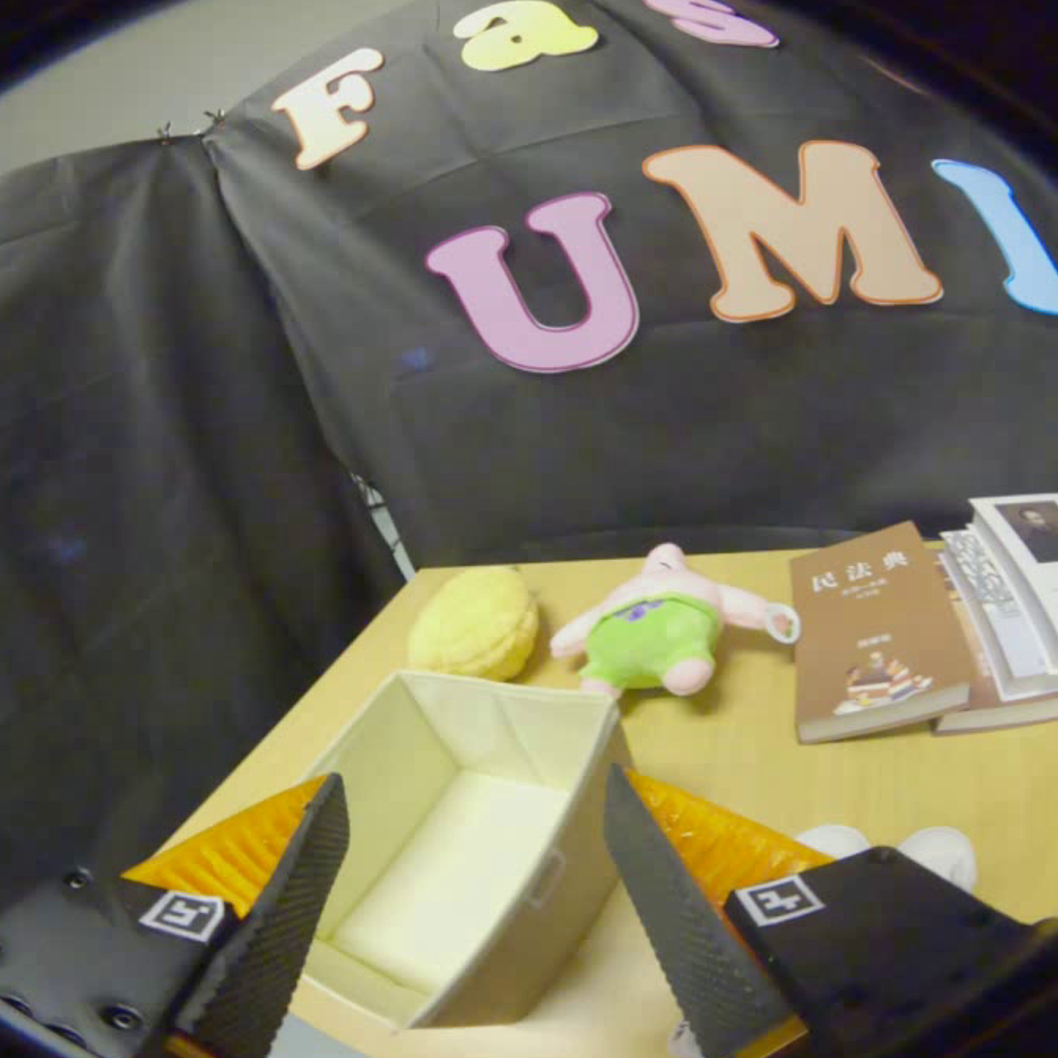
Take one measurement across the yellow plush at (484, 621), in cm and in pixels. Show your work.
Real span: about 14.9 cm
Opposite edges: (419, 612), (541, 629)
Span in the image = sqrt((541 - 419)^2 + (629 - 612)^2) = 123 px
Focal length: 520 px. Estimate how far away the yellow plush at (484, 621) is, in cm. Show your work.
Depth = focal length * real span / span in the image = 520 * 14.9 / 123 = 63.0 cm
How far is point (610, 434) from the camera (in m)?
0.753
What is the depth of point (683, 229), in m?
0.505
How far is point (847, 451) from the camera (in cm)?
58.8
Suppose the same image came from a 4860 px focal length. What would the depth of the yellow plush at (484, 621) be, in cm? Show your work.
Depth = focal length * real span / span in the image = 4860 * 14.9 / 123 = 588.7 cm
